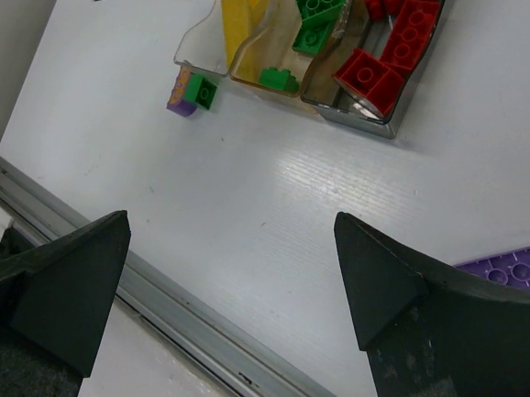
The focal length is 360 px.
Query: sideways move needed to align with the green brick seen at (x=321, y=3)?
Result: right by 80 millimetres
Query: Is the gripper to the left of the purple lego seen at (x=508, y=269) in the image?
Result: yes
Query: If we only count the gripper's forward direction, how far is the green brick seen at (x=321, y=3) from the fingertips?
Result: 279 millimetres
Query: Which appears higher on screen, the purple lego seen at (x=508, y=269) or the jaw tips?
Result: the jaw tips
